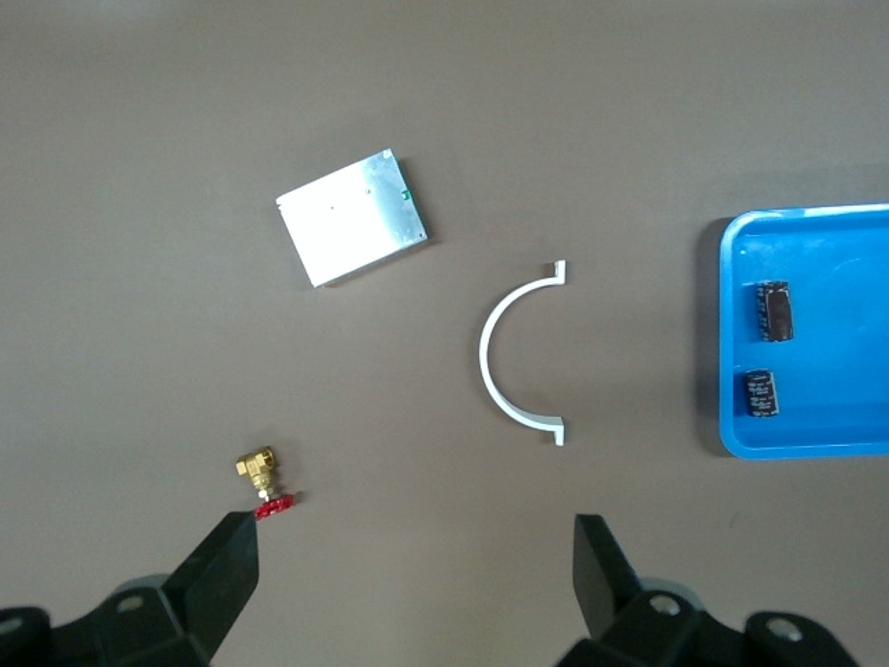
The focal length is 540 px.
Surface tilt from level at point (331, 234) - 2 degrees
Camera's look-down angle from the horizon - 84 degrees
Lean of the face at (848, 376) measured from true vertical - 90 degrees
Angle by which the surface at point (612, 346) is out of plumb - 90 degrees
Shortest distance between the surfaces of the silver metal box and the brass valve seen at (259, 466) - 7.9 inches
